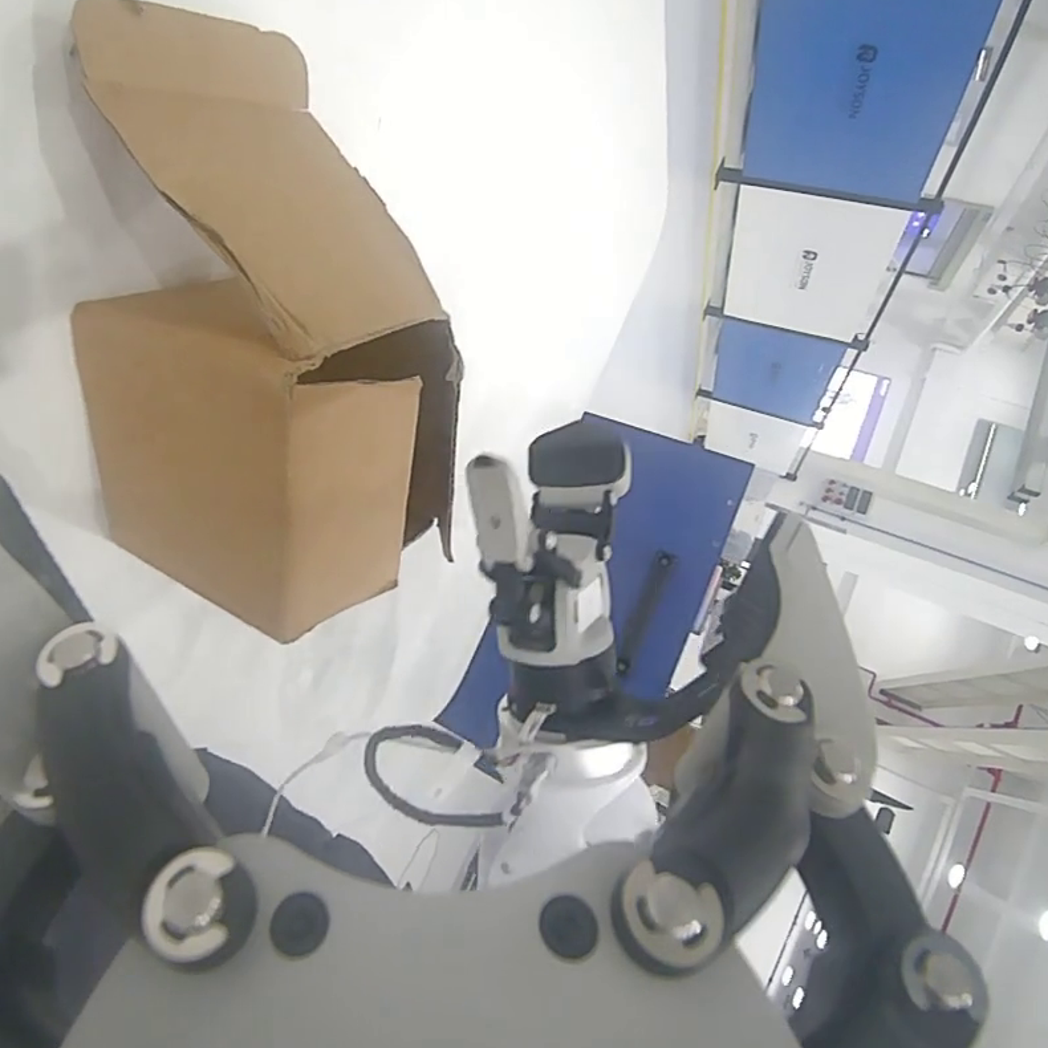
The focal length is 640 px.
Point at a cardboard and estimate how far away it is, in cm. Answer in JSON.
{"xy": [272, 421], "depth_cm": 15.2}
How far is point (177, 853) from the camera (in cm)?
6.5
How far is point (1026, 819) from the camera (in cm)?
539.0
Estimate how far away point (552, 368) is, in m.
0.551
